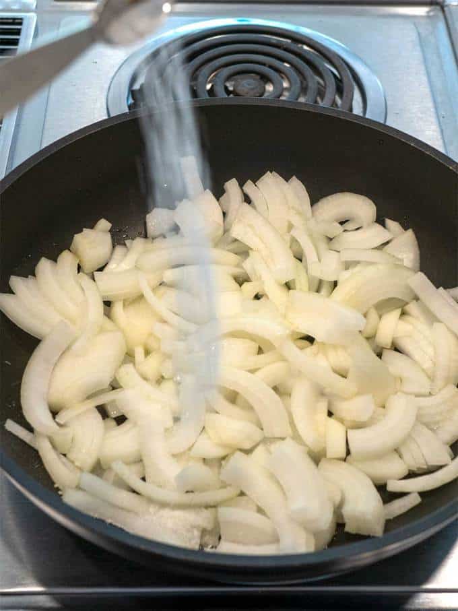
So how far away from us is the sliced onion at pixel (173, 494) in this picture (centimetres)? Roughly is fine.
Approximately 52 centimetres
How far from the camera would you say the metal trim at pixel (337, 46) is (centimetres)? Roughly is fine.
Approximately 71 centimetres
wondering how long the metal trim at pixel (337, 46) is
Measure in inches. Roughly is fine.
Approximately 7 inches
